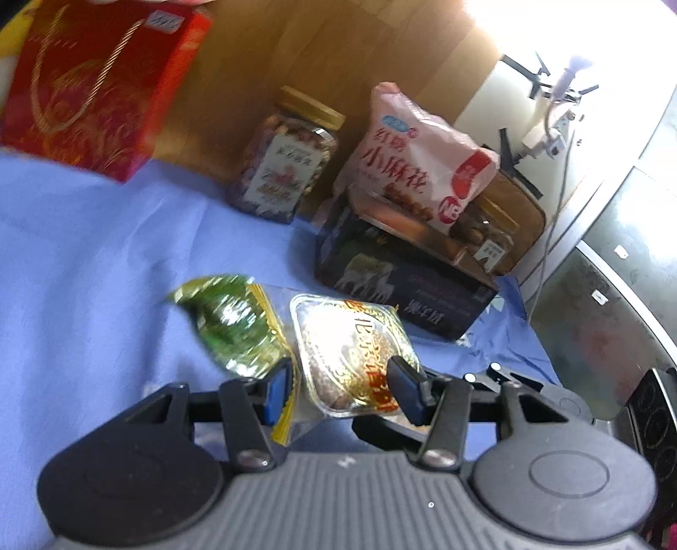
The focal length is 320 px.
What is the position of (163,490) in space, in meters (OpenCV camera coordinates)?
(-0.034, 0.038, 0.043)

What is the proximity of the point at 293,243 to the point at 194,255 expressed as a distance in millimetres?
137

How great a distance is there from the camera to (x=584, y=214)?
57.4cm

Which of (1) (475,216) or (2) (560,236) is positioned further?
(2) (560,236)

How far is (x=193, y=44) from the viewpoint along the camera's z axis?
0.225m

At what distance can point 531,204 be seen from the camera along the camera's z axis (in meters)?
0.569

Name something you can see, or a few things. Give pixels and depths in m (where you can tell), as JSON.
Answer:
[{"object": "green packet", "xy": [231, 326], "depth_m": 0.190}, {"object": "wrapped sesame cake", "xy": [353, 356]}, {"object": "blue cloth", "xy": [85, 254], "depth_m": 0.163}]

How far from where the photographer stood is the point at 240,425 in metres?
0.070

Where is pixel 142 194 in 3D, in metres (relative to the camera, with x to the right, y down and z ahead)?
(-0.200, -0.095, 0.251)

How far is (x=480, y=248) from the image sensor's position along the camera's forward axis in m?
0.479

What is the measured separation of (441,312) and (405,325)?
0.147 feet

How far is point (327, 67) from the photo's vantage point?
0.337m

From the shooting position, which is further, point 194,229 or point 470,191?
point 470,191

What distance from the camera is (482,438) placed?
0.255 m

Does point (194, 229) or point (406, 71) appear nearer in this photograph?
point (194, 229)

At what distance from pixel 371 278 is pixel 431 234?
0.122m

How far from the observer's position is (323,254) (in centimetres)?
32.8

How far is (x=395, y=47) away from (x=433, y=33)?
6.5 cm
